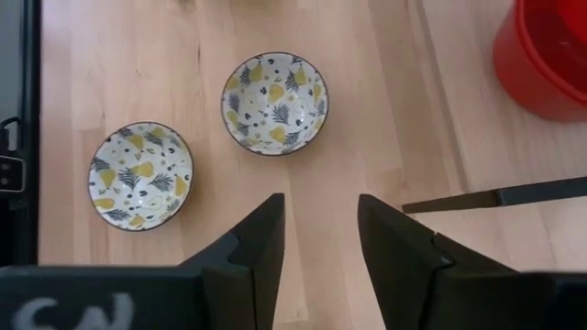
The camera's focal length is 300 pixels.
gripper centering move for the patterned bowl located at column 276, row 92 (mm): left: 30 and up: 11
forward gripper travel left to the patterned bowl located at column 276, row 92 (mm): 296
